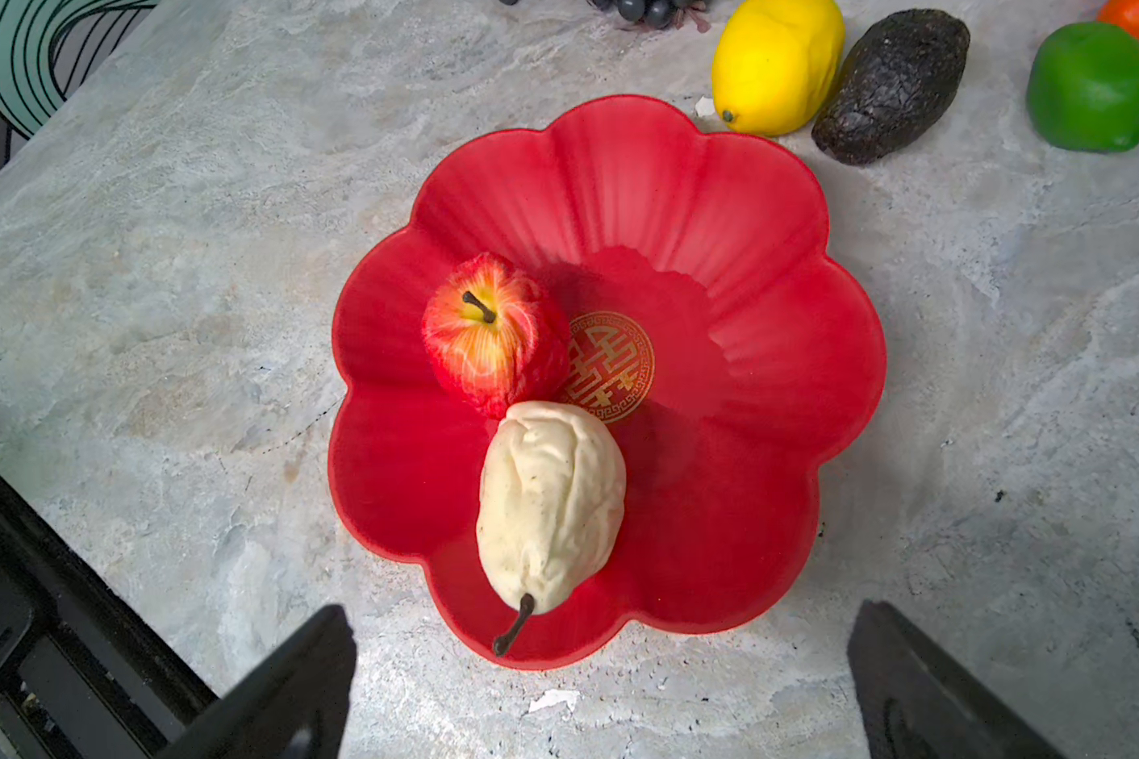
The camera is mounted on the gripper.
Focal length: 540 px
[request] If y increases upward from the bottom of the image, is the y of the red apple minus the y of the beige pear positive or negative?
[reply] positive
[request] Is a small cleared corner of the counter enough for the beige pear if it's enough for the red scalloped fruit bowl located at (726, 248)?
[reply] yes
